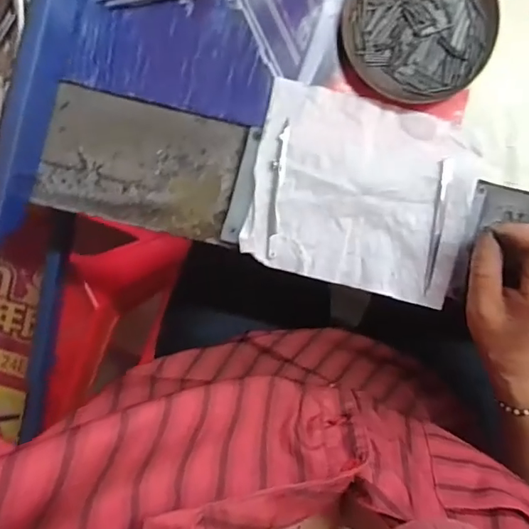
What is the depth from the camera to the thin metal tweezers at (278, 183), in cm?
40.3
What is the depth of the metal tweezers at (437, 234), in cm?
40.1
